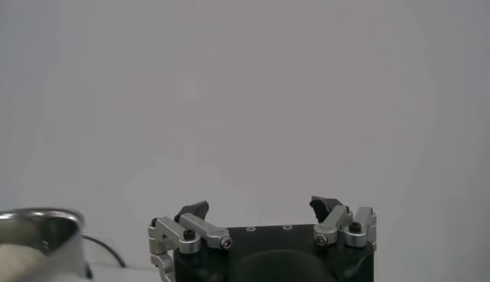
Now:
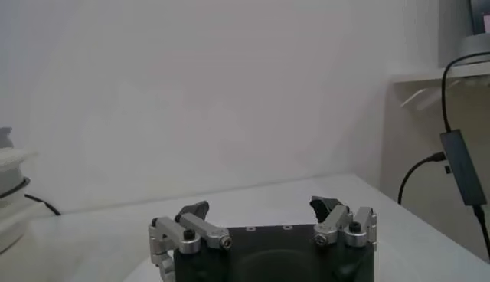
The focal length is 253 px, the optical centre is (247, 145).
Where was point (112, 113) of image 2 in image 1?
[188, 176]
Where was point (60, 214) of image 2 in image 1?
[125, 266]
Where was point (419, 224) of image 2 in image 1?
out of view
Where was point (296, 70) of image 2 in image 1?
[417, 154]
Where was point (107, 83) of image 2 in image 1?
[188, 144]
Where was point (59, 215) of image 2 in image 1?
[124, 267]
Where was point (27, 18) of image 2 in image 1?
[126, 76]
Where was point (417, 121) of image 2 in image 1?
out of view
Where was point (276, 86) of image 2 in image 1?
[386, 170]
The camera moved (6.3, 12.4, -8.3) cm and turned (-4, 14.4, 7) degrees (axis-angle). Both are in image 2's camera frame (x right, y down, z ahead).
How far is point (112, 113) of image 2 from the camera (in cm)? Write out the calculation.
Same point in image 1: (188, 176)
Lens distortion: small
With the camera's turn undone = (188, 176) rotated by (4, -14.4, -7) degrees = (120, 172)
Shift in y = 172 - 113 = 59 px
Pixels from centre = 172 - 145 = 27 px
Depth = (focal length * move down - pixels from centre * move ahead) / shift = (253 * 12.4 - 27 * (-8.3)) / 59 = (3137.2 - (-224.1)) / 59 = 3361.3 / 59 = 57.0 cm
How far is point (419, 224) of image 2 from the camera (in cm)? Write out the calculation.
Same point in image 1: out of view, so can't triangulate
Depth: about 37.1 cm
